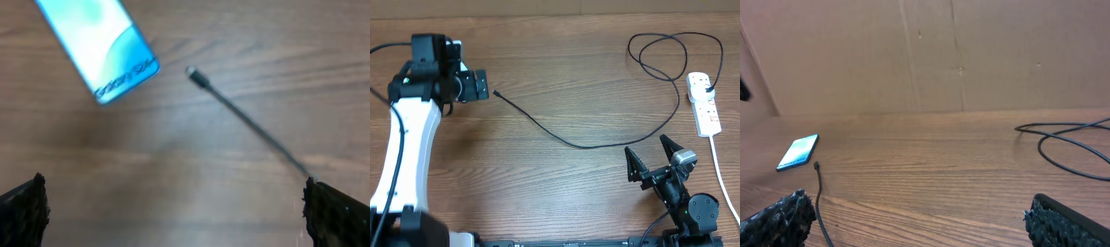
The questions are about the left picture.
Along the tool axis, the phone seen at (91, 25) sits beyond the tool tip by 22 centimetres.
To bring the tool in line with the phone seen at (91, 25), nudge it left.
